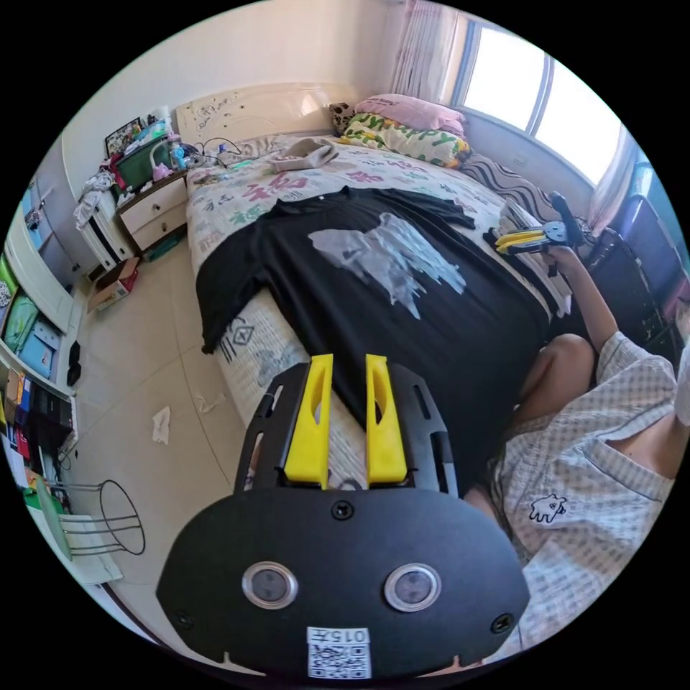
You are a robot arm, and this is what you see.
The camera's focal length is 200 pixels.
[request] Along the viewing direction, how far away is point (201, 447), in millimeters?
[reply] 557mm
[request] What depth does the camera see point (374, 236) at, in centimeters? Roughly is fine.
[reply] 37cm
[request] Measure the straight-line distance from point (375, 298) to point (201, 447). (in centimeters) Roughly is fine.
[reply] 75cm
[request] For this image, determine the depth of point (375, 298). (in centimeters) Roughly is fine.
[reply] 30cm
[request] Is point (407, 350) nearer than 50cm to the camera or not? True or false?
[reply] true
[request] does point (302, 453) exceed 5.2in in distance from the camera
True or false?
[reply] false
